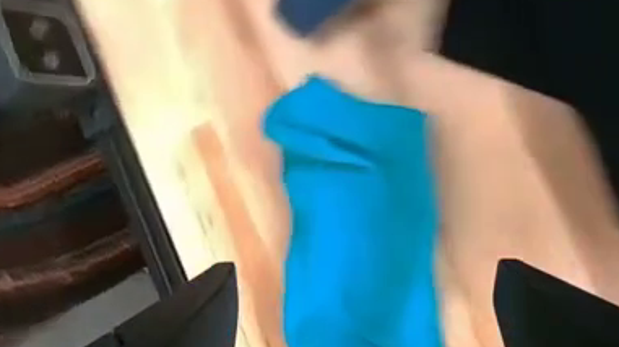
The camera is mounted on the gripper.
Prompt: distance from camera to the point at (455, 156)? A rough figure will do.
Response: 22 centimetres

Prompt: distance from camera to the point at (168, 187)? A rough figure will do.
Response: 28 centimetres

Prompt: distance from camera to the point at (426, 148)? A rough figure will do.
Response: 22 centimetres

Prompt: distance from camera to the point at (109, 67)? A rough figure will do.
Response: 29 centimetres

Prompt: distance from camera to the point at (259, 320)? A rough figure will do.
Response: 26 centimetres

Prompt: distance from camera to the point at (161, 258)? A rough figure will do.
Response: 28 centimetres

